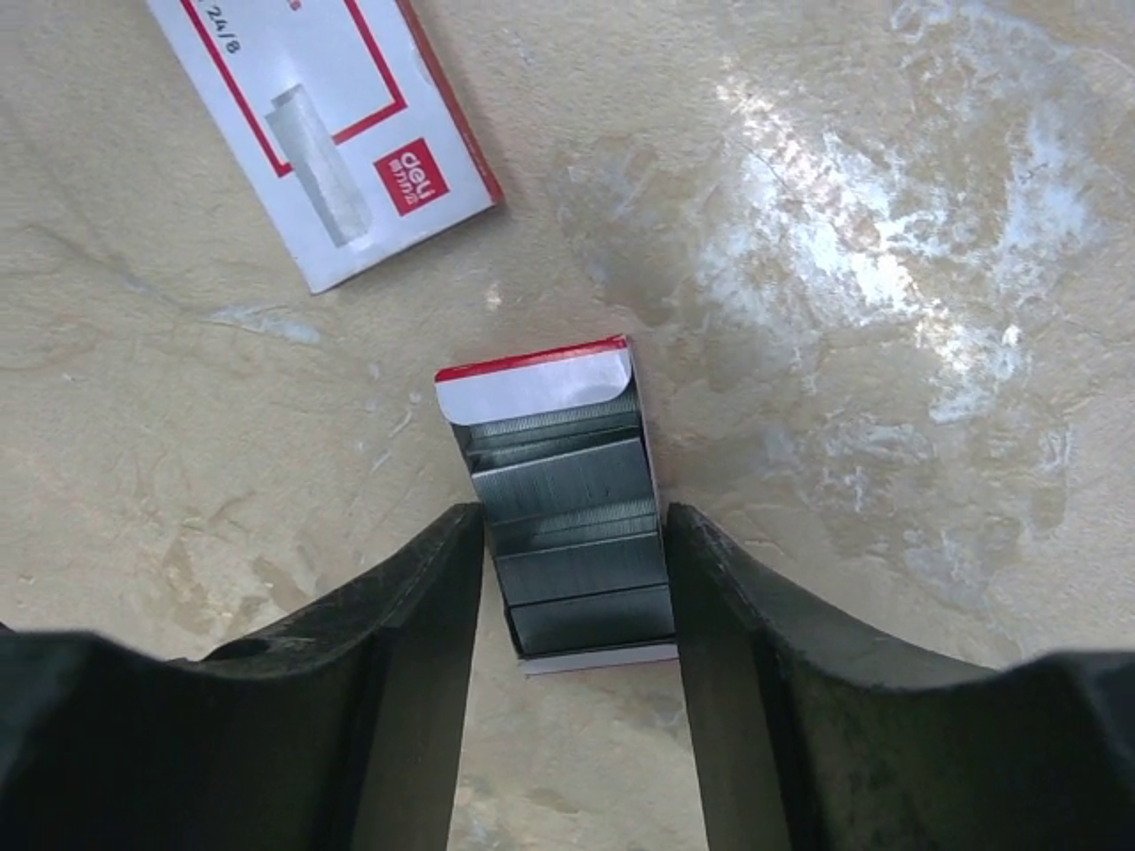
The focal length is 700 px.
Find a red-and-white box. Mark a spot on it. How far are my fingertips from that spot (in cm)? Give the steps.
Where the fingertips would meet: at (574, 520), depth ≈ 14.9 cm
Red-and-white box: at (328, 98), depth ≈ 11.7 cm
Ahead = object depth - fingertip depth = 11.7 - 14.9 = -3.2 cm
Right of the fingertips ≈ -4.1 cm
Down from the fingertips ≈ -7.5 cm
Total distance = √(ahead² + right² + down²) = √((-3.2)² + (-4.1)² + (-7.5)²) = 9.1 cm
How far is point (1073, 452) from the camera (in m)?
0.14
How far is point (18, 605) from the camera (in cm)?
17.7
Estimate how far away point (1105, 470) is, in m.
0.14
